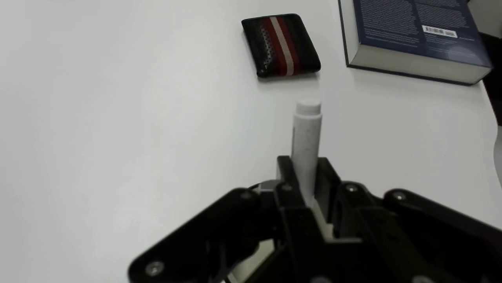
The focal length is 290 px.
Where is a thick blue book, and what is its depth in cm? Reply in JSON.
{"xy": [419, 58], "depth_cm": 41.2}
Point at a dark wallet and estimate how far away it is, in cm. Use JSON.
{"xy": [279, 47], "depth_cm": 39.0}
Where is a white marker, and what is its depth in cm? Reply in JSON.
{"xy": [307, 137], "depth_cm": 15.3}
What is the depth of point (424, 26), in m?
0.436
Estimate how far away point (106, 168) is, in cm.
30.5
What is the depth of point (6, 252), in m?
0.256
